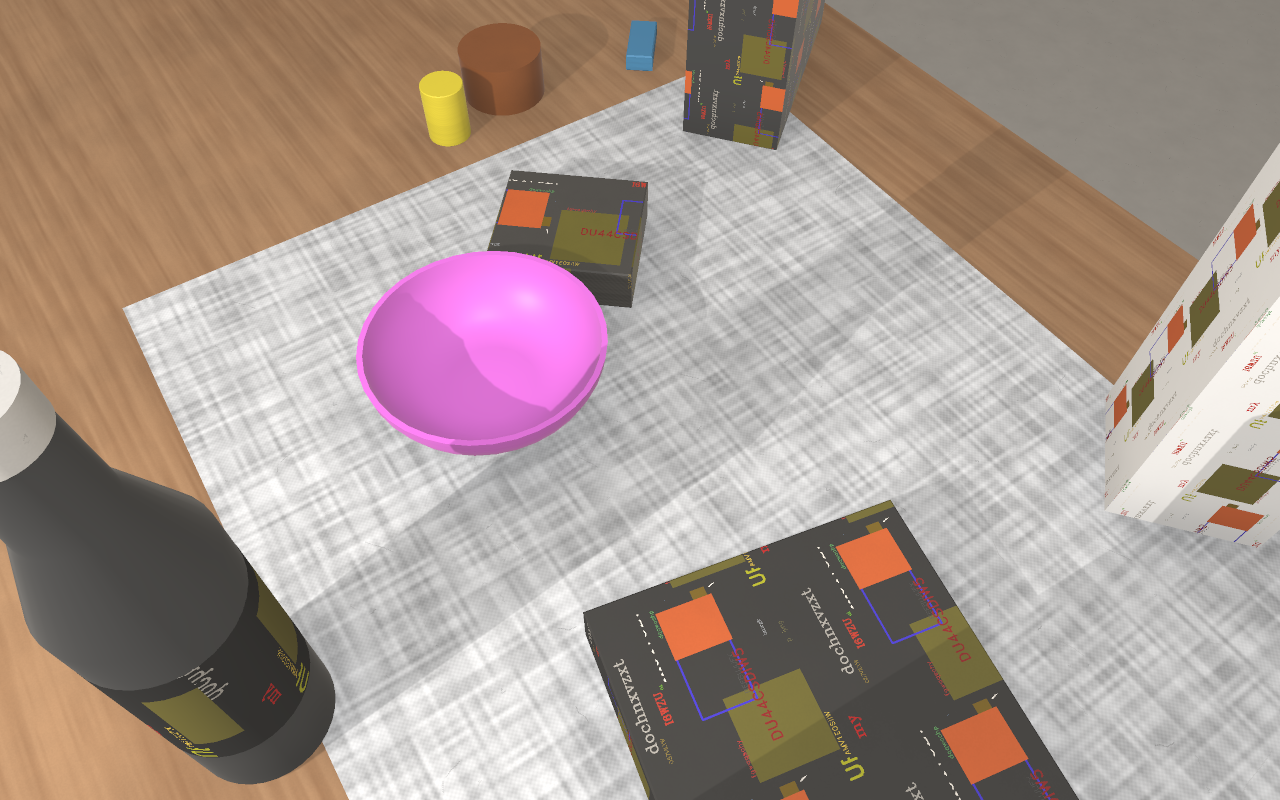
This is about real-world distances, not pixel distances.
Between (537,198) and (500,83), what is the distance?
0.390ft

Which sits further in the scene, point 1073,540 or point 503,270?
point 503,270

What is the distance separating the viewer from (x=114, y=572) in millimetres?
267

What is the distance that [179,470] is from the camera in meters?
0.483

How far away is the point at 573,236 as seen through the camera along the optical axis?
1.770ft

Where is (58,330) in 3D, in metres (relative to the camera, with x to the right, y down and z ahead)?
(-0.327, -0.039, 0.536)

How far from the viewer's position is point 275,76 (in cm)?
67.3

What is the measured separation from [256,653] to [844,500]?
0.276m

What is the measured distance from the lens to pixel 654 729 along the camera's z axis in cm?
38.0

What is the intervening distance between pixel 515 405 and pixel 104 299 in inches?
10.08

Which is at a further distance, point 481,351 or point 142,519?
point 481,351

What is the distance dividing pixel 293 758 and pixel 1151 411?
1.327 feet

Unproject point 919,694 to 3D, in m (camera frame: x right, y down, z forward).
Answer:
(0.114, 0.120, 0.389)

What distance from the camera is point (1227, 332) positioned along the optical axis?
37.7cm

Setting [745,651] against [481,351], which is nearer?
[745,651]

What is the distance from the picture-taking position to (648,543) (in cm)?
45.8

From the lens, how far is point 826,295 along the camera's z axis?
0.551 meters

